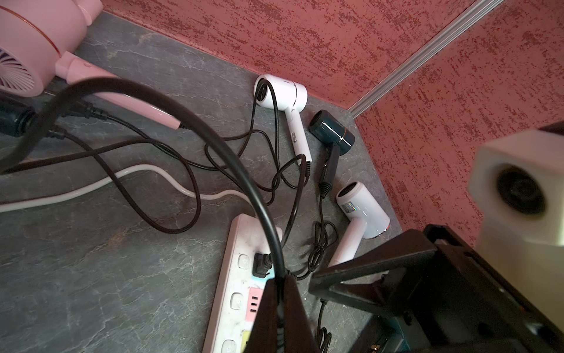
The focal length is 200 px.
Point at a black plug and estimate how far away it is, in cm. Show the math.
Pixel: (263, 261)
Edge pixels: (260, 277), (264, 254)
Apparent size = √((264 - 260)² + (277 - 254)²) = 23 px
Physical size ≈ 3.0 cm
Depth = focal length · physical size / apparent size = 200 · 3.0 / 23 = 26.1 cm
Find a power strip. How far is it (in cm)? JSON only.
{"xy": [239, 288], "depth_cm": 24.2}
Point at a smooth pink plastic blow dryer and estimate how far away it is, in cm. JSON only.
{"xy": [61, 21], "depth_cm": 22.3}
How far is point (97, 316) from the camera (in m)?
0.186
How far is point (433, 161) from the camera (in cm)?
63.3
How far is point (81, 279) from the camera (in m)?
0.189
